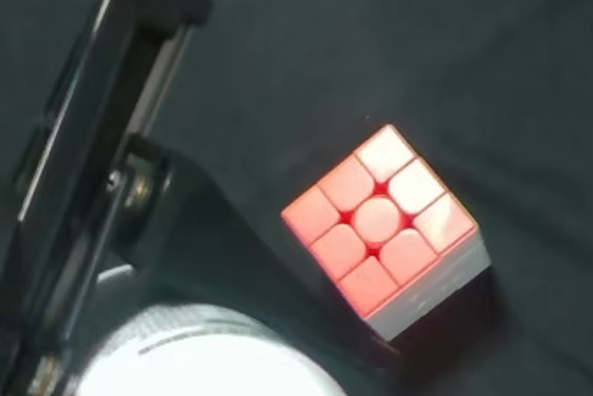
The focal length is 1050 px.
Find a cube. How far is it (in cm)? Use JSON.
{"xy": [394, 239], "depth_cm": 40.4}
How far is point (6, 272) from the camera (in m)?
0.175
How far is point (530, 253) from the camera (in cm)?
45.0
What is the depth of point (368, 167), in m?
0.413
